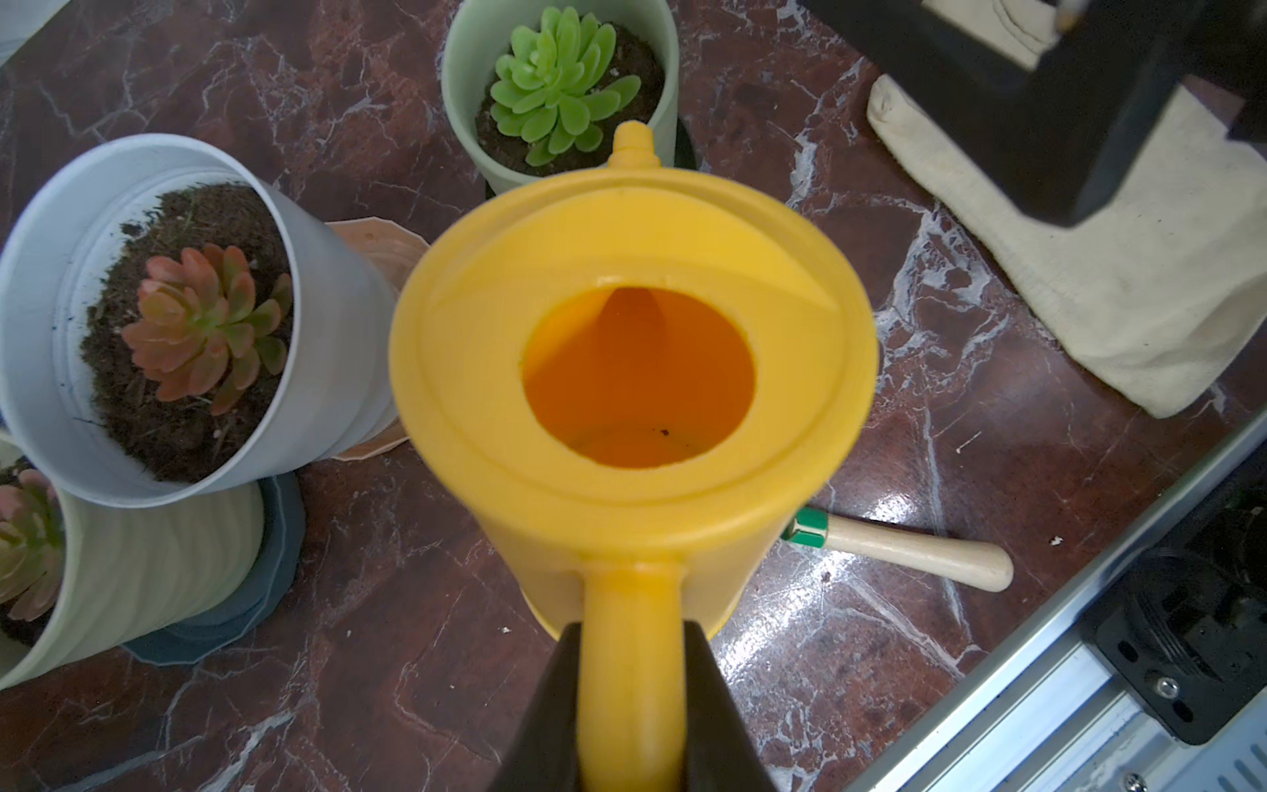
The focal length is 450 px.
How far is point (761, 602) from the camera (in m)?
0.253
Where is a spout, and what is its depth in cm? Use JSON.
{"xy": [631, 144], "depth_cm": 10.6}
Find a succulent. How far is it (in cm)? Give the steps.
Pixel: (548, 108)
Edges: (512, 52), (603, 119)
Size in the image = √((603 − 512)² + (119 − 52)²) = 113 px
True size ≈ 4.9 cm
Distance from the camera = focal length × true size ÷ size in the image = 450 × 4.9 ÷ 113 = 19.5 cm
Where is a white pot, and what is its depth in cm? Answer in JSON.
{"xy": [332, 405], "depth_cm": 18.4}
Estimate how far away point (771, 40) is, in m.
0.281
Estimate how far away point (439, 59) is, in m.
0.296
